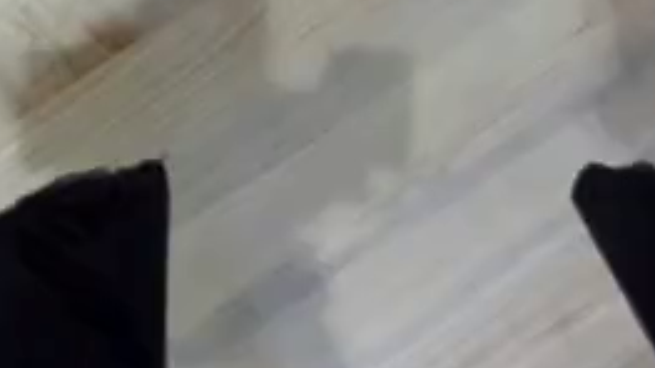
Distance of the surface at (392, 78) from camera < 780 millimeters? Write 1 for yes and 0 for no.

1

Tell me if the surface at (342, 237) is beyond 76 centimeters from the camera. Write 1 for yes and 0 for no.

0

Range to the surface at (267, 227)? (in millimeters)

472 millimeters

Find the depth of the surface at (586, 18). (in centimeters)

49.5 centimeters

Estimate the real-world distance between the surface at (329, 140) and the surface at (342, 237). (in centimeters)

5.2 centimeters

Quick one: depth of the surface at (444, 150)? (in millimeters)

488 millimeters

